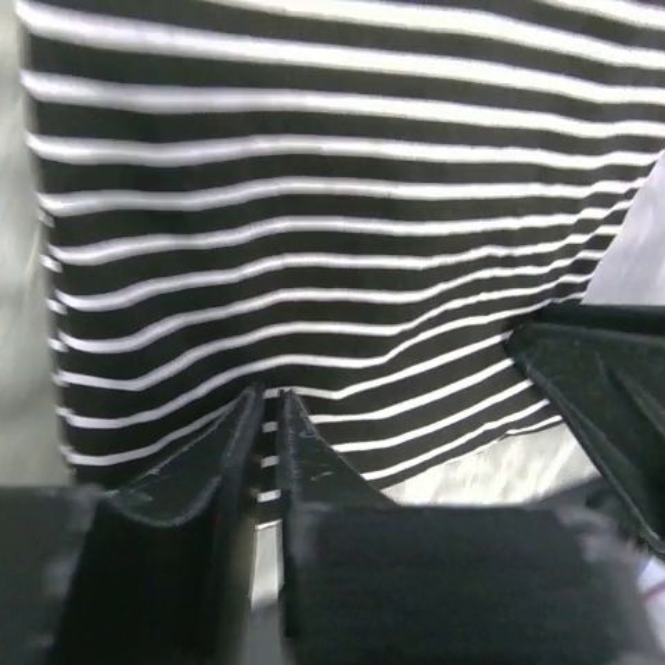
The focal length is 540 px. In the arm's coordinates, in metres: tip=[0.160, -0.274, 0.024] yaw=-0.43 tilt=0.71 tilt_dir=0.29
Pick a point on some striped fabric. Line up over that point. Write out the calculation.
Striped fabric: at (313, 197)
Going straight down, the gripper lands at: (253, 385)
Offset right in the image ≈ 0.017 m
Offset up in the image ≈ 0.053 m
Image right, in the arm's axes = (cos(yaw), sin(yaw)) = (cos(-0.43), sin(-0.43)) = (0.909, -0.417)
Image up, in the arm's axes = (-sin(yaw), cos(yaw)) = (0.417, 0.909)
Move = offset right × image right + offset up × image up = 0.017 × (0.909, -0.417) + 0.053 × (0.417, 0.909) = (0.038, 0.041) m
New position = tip + move = (0.160, -0.274) + (0.038, 0.041) = (0.198, -0.233) m
Distance to move = √(0.038² + 0.041²) = 0.056 m
Lined up before moving (within 0.02 m)? 0.056 ≥ 0.02, so no
